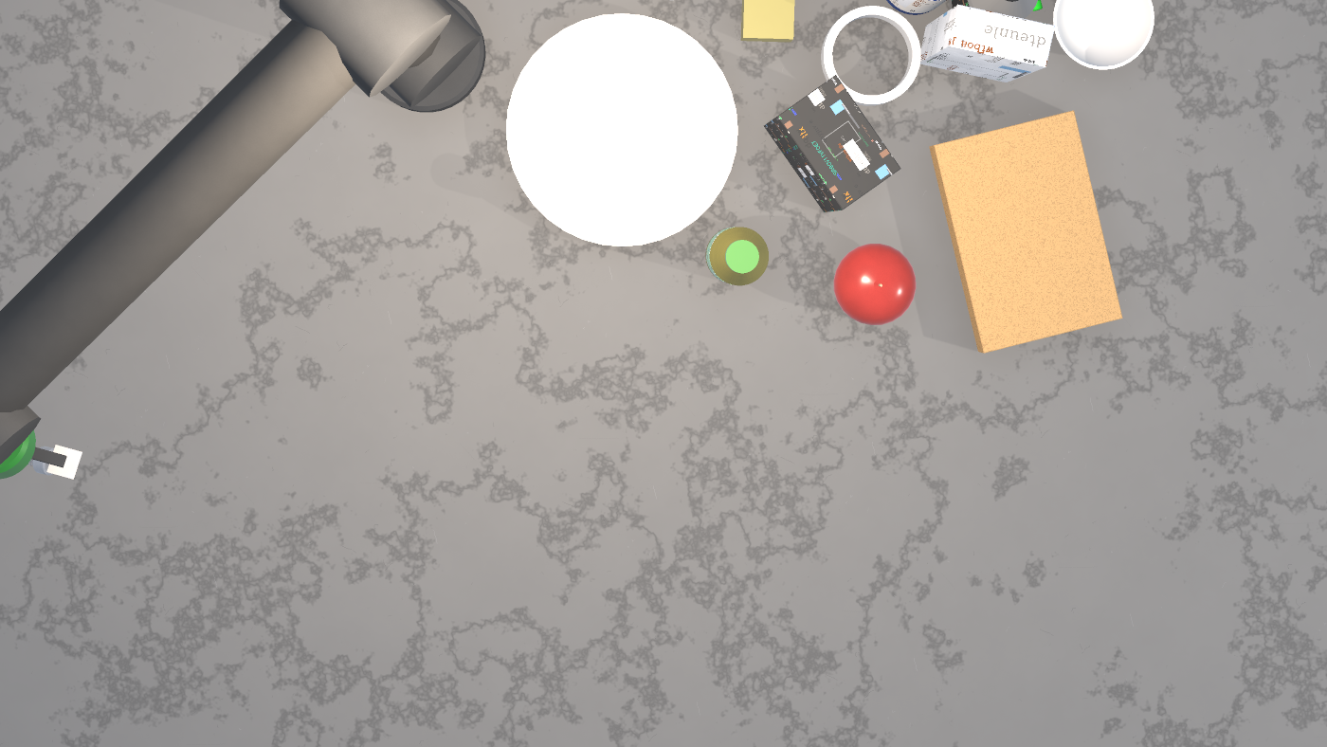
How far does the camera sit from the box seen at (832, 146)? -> About 1.86 meters
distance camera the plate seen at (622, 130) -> About 2.01 meters
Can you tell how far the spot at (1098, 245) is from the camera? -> About 2.00 meters
